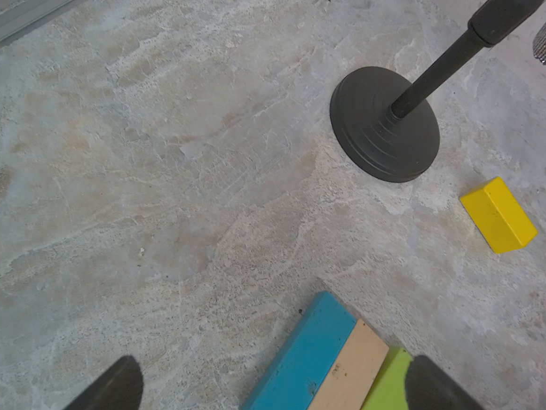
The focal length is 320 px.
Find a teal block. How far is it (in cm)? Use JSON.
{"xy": [273, 409], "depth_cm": 18.0}
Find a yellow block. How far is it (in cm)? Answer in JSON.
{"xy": [499, 217], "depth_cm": 27.2}
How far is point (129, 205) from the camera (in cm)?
20.7
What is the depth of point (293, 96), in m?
0.280
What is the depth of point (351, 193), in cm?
26.4
